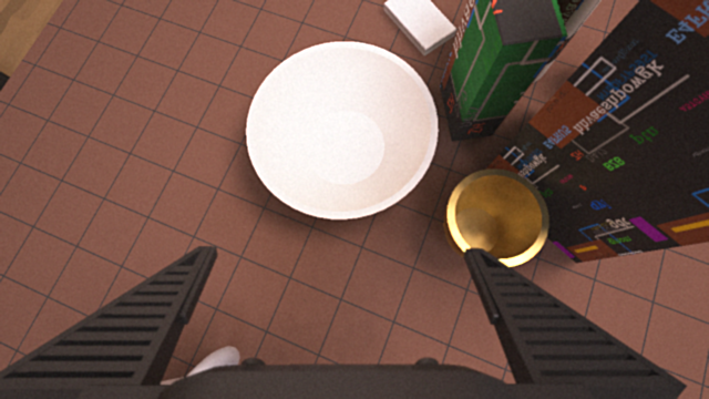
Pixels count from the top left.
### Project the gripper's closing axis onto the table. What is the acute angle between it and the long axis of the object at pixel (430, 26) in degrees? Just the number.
54

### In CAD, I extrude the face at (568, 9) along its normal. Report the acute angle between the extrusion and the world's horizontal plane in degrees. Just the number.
0

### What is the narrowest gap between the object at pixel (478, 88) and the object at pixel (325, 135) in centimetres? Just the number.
1.8

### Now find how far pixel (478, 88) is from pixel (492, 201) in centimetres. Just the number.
8.0

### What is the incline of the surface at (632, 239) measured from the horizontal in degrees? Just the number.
90

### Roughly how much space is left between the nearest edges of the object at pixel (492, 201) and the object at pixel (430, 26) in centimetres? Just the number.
12.4

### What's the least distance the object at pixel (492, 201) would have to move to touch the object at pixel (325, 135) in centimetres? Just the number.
2.1

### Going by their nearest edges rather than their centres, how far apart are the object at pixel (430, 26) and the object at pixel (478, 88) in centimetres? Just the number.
3.0

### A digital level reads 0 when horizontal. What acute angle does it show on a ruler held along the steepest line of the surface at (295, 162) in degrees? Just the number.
50

